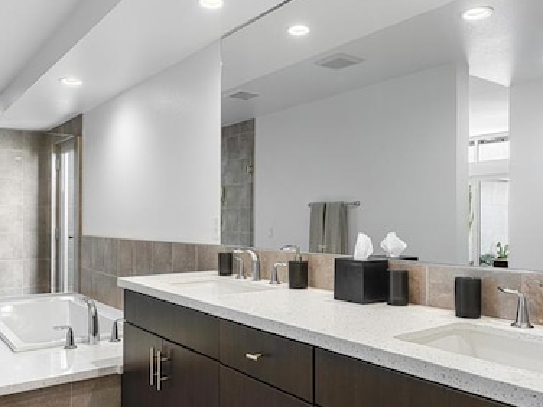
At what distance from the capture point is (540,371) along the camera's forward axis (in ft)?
4.21

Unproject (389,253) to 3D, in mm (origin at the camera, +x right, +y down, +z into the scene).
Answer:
(425, 184, 1876)

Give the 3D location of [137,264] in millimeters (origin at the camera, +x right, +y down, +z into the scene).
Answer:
(-955, 439, 3564)

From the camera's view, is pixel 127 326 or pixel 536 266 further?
pixel 127 326

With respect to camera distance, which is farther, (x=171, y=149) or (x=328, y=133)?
(x=171, y=149)

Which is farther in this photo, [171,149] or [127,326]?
[171,149]

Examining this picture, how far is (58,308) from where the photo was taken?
424 centimetres

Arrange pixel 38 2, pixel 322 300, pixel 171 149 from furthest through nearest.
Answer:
1. pixel 171 149
2. pixel 38 2
3. pixel 322 300

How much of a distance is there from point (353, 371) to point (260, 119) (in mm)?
1635

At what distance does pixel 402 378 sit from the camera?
1110 millimetres

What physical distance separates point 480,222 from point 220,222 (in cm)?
152

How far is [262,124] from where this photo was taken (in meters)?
2.60

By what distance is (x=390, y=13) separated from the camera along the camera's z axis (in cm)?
202

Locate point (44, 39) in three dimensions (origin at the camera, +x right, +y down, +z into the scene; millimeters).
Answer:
(-1504, -1078, 3344)

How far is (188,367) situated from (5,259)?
12.2 ft

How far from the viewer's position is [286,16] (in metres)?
2.40

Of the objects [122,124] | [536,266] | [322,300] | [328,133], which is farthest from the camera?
[122,124]

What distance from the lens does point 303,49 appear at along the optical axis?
2.34 meters

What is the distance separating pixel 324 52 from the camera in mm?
2247

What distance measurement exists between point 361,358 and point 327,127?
1260 mm

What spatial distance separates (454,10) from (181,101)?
1852mm

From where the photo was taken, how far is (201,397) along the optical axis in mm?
1786

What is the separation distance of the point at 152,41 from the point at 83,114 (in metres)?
2.16
